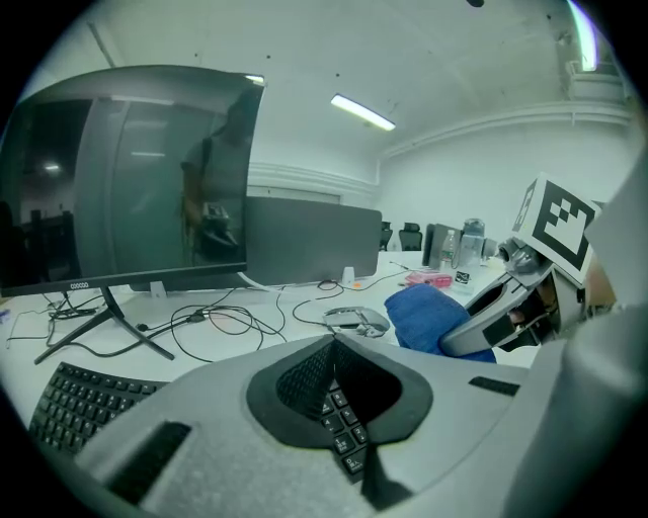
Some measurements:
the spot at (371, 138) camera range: 296 cm
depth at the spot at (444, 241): 70 cm
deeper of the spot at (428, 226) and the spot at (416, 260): the spot at (416, 260)
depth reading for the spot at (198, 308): 28 cm
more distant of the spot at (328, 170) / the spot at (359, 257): the spot at (328, 170)
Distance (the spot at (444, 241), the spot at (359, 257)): 55 cm
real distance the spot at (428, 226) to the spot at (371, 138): 352 cm
